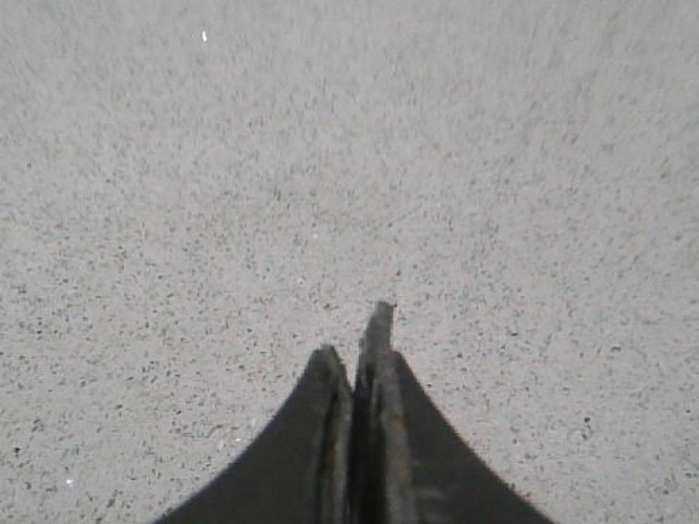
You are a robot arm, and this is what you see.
- What is the distance between the camera and the spot at pixel x=348, y=39? Round it.
- 49 cm
- The spot at pixel x=106, y=413 from the spot at pixel x=348, y=39, distance? Round it.
- 30 cm
- closest to cam between the spot at pixel x=106, y=413 and the spot at pixel x=264, y=161?
- the spot at pixel x=106, y=413
